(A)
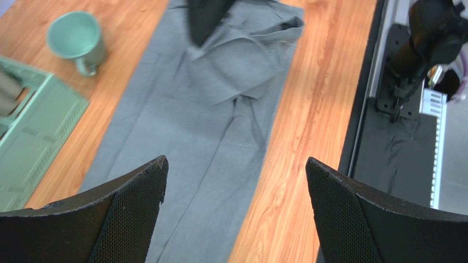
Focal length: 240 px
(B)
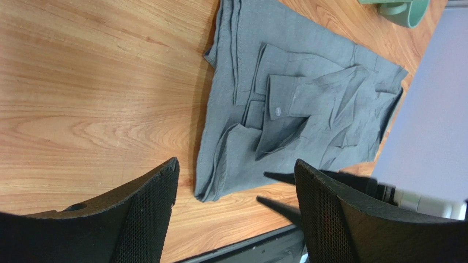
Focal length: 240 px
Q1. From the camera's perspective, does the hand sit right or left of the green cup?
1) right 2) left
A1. 2

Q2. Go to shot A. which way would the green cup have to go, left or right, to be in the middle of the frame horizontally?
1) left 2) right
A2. 2

